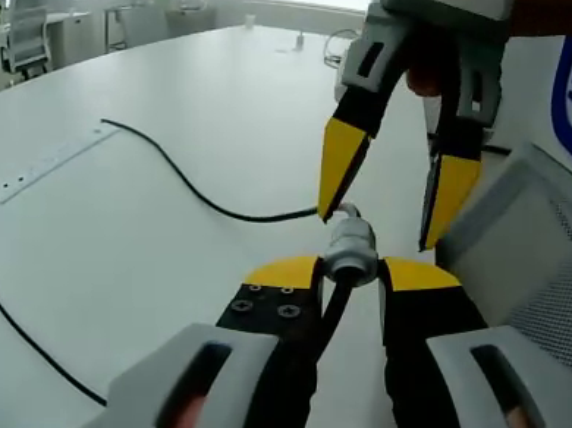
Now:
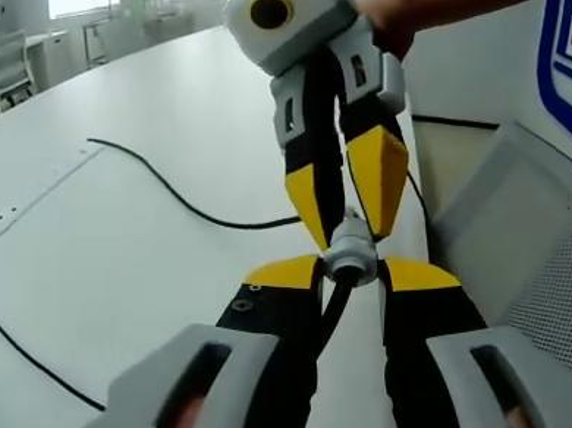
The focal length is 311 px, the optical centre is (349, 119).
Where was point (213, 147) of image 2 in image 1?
[228, 141]
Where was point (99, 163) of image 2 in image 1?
[112, 144]
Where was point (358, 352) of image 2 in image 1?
[357, 353]
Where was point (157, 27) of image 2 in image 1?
[179, 19]
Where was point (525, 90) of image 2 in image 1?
[538, 118]
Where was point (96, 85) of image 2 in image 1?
[114, 68]
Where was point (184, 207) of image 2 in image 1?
[193, 195]
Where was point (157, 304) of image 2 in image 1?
[157, 287]
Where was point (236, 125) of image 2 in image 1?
[253, 122]
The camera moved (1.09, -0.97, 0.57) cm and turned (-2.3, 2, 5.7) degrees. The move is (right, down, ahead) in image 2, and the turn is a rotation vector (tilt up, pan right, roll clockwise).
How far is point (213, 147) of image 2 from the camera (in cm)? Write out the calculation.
Match in image 1: (228, 141)
Lens distortion: too large to triangulate
Depth by eye: about 51.5 cm
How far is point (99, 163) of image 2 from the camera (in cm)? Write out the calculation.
Match in image 1: (112, 144)
Lens distortion: too large to triangulate
Depth by eye: about 41.4 cm
